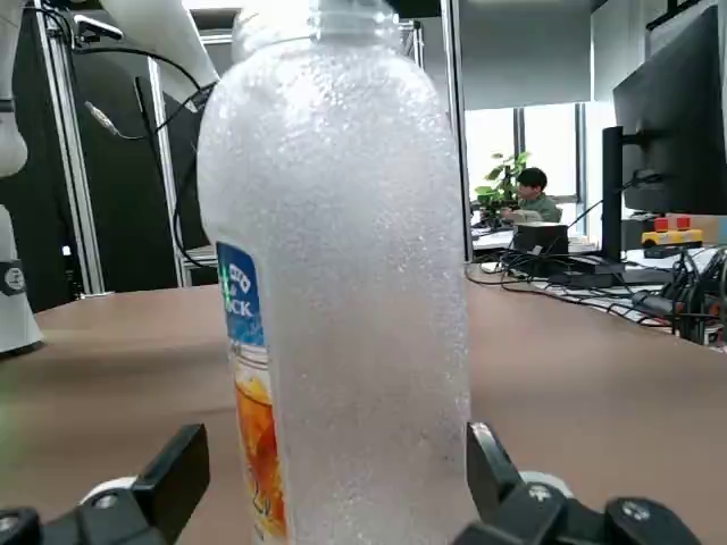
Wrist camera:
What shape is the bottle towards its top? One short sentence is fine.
It has rounded shoulders that curve in to a narrower neck.

Which of pixel column 23, row 355 or pixel column 704, row 523 is the shorter distance from the camera? Reply in plain English.
Pixel column 704, row 523 is the nearer one.

Estimate the camera's range to the bottle at column 342, row 285. In centimetres, please. Reply in plain English.
It's 11.6 cm away.

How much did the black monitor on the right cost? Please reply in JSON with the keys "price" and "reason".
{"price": null, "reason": "The photo doesn't show what the monitor cost, so I can't tell."}

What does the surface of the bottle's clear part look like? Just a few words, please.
Frosty white with tiny speckles

Straight-line distance, pixel column 707, row 147 to the bottle at column 342, row 285? In centimetres, please. Reply in plain English.
Looks like 82.1 cm.

